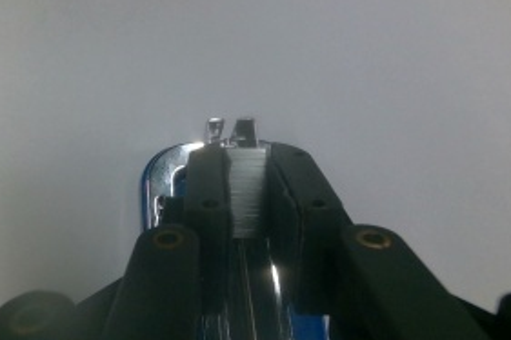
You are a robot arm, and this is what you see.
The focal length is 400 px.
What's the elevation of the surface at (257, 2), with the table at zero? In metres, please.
Its height is 0.000 metres.

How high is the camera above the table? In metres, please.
The camera is at 0.142 metres.

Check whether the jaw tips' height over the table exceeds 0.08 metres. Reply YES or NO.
NO.

